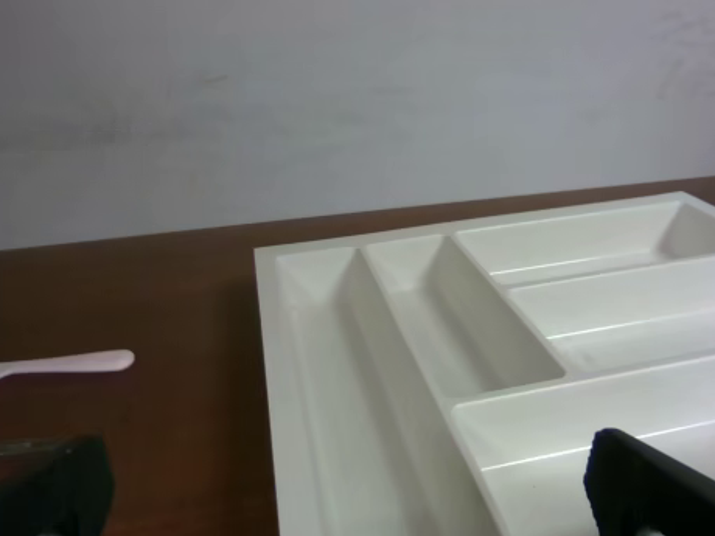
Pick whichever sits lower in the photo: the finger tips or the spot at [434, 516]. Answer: The spot at [434, 516].
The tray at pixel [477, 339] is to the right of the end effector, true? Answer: Yes.
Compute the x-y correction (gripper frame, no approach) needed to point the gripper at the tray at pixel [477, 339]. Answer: 9.4 cm right / 13.6 cm down.
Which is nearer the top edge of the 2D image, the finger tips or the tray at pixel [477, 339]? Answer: The tray at pixel [477, 339].
